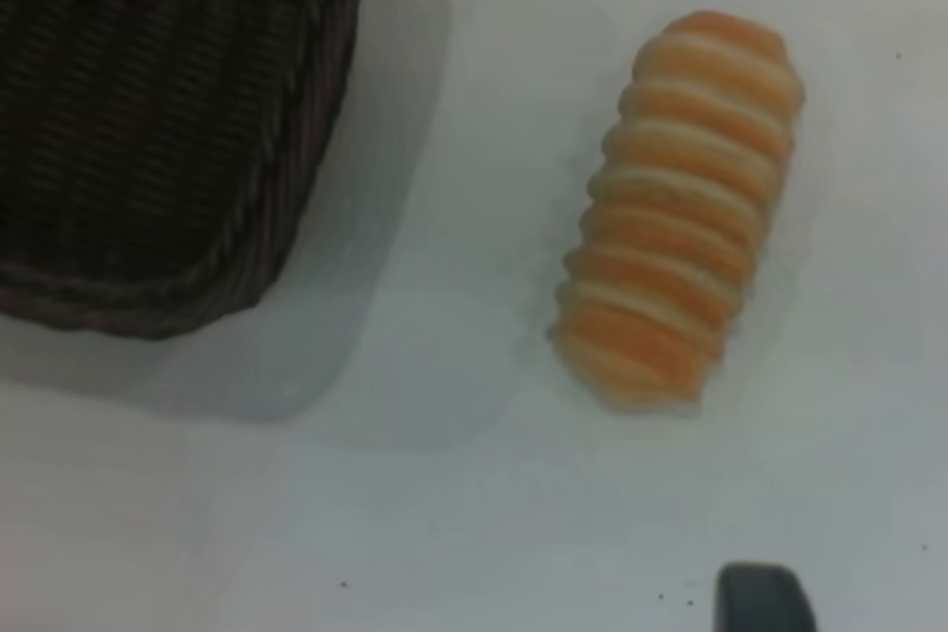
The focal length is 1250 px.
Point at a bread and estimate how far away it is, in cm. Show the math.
Position in the image: (680, 207)
Edges: (613, 403), (741, 19)
Apparent size = √((741 − 613)² + (403 − 19)²) = 405 px
Physical size ≈ 14.5 cm
Distance from the camera = focal length × physical size / apparent size = 1250 × 14.5 / 405 = 44.8 cm
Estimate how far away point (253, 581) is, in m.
0.43
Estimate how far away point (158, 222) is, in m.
0.47
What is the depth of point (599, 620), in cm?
41.3
